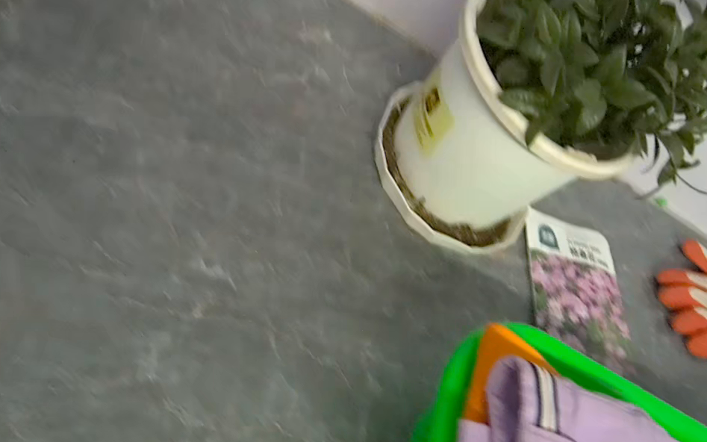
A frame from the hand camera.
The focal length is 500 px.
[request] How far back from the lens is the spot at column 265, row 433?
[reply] 32.7 cm
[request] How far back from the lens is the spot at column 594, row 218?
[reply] 56.7 cm
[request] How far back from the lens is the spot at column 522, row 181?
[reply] 38.1 cm
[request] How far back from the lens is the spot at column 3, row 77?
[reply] 34.0 cm
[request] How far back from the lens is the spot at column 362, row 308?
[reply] 39.3 cm
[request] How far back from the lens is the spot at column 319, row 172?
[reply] 42.5 cm
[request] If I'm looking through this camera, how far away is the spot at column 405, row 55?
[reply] 53.5 cm
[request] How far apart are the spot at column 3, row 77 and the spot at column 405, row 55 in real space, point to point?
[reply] 36.6 cm
